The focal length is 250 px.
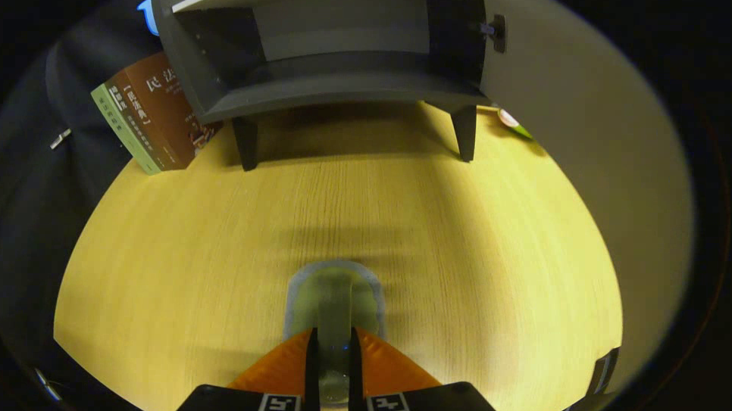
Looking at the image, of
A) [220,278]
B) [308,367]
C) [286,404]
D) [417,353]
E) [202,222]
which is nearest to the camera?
[286,404]

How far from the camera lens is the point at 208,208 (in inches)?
11.99

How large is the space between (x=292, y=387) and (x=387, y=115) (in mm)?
464

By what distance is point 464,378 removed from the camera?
0.157m

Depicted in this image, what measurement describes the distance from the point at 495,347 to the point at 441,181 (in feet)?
0.770

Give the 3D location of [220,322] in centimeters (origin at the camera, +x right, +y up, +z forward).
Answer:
(-14.8, -13.7, 19.7)

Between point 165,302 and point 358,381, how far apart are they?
0.279 meters

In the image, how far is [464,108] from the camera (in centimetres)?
29.0

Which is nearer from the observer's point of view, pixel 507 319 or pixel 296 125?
pixel 507 319

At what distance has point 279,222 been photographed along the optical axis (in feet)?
0.924

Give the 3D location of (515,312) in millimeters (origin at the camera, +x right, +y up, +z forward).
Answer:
(157, -117, 197)

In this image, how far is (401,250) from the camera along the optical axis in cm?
25.1

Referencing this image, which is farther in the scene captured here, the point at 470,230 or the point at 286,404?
the point at 470,230

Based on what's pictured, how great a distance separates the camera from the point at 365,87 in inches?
10.10

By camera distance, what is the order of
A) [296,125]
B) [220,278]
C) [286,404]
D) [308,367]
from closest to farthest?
[286,404]
[308,367]
[220,278]
[296,125]

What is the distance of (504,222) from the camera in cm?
27.1

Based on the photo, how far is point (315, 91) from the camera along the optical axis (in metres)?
0.256

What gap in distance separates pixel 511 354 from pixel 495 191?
0.229m

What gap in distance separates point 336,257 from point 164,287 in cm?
23.2

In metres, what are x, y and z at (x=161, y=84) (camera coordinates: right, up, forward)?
(-0.338, 0.261, 0.268)

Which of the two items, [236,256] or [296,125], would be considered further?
[296,125]

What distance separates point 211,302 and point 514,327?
1.055ft

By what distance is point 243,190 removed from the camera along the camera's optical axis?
32.3 centimetres
